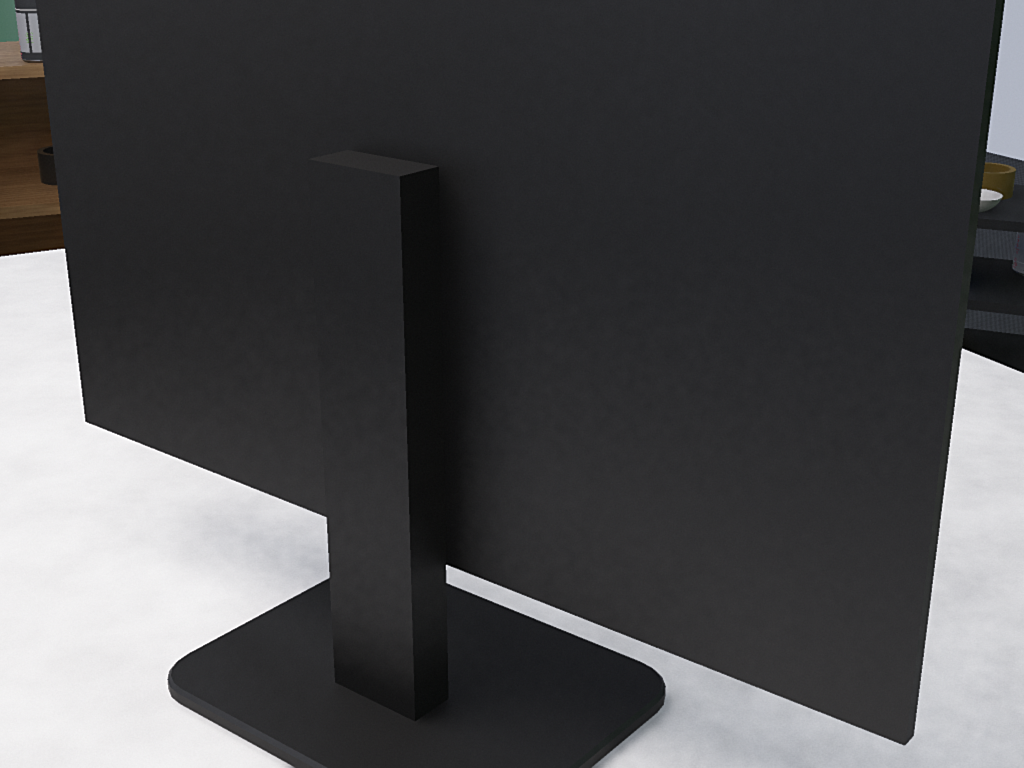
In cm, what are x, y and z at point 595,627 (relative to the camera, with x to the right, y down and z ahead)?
(4.7, 13.7, 78.6)

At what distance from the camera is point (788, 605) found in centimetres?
55.8

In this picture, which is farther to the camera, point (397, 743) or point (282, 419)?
point (282, 419)

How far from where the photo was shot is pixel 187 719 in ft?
2.31

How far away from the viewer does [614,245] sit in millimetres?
561

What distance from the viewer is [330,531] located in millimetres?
684

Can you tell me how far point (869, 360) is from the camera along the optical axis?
19.86 inches

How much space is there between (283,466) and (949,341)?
1.228ft

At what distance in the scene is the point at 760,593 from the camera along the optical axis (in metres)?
0.56

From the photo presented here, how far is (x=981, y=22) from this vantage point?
1.463ft

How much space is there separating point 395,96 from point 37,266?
94.9 centimetres

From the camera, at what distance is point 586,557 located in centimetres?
61.9

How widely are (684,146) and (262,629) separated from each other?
38.3 cm

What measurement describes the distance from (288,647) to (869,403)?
369 millimetres

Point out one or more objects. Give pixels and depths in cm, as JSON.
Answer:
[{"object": "monitor", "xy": [537, 340], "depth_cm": 60.0}]

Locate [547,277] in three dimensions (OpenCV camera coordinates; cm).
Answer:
(1.5, -4.5, 58.7)

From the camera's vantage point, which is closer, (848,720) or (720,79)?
(720,79)

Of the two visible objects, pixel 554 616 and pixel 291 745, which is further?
pixel 554 616
